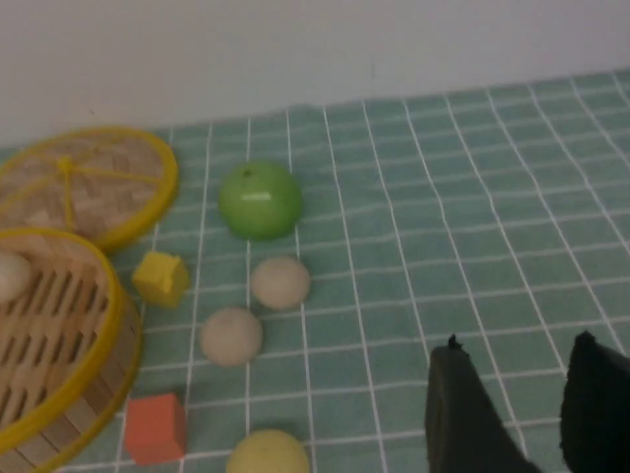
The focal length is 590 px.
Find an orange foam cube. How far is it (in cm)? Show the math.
Location: (153, 424)
Opposite edges: (124, 430), (185, 428)
Span in pixels = √((185 - 124)² + (430 - 428)²) = 61 px
True span ≈ 4.3 cm
Distance = focal length · true span / span in pixels = 590 · 4.3 / 61 = 41.6 cm
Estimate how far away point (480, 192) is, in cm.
57.8
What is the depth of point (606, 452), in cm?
10.2
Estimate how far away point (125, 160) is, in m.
0.679
